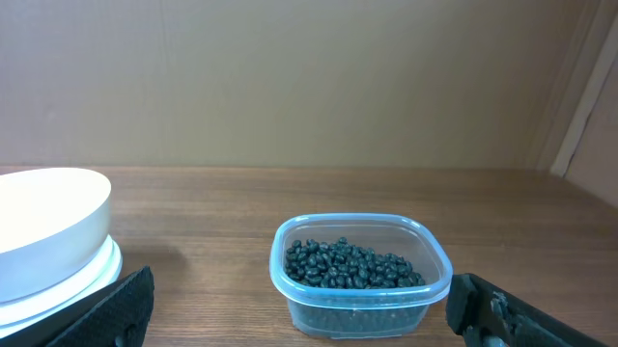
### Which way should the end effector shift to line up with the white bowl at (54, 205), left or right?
Left, I think.

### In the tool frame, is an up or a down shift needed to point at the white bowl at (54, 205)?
The gripper should go down.

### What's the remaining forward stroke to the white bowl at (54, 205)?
240 mm along the approach axis.

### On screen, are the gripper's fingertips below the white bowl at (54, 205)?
Yes.

